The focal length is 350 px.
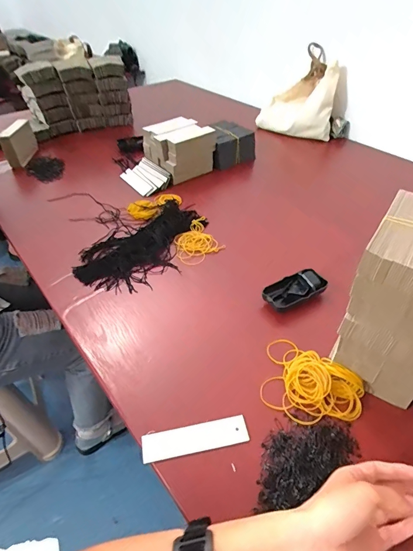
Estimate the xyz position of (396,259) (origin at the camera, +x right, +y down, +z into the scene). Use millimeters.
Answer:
(175, -15, 320)

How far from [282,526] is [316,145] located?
1.057 metres

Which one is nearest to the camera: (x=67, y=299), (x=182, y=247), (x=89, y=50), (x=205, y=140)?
(x=67, y=299)

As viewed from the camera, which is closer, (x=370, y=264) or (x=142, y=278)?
(x=370, y=264)

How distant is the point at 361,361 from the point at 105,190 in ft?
2.917

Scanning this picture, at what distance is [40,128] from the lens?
101.8cm

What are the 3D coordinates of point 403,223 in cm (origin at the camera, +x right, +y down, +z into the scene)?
(20.1, -5.3, 35.5)

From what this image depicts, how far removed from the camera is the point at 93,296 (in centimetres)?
60.2

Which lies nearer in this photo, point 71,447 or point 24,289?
point 24,289

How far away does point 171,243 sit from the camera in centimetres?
68.7

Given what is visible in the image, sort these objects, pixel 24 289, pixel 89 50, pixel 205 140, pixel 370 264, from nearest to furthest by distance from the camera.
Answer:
pixel 370 264
pixel 205 140
pixel 24 289
pixel 89 50

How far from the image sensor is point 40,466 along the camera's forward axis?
1.134 meters

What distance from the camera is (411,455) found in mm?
406

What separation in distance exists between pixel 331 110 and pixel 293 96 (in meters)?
0.137

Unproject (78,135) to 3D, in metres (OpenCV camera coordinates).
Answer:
(-0.402, -0.437, 1.091)

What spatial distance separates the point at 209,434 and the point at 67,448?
95.1cm

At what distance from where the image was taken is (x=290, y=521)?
11.42 inches

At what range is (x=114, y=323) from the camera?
54.7 cm

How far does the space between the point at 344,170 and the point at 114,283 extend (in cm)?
84.7

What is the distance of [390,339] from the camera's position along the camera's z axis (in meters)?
0.374

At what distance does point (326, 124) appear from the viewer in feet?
3.318

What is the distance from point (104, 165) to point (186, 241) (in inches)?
16.94

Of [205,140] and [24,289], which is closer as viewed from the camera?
[205,140]
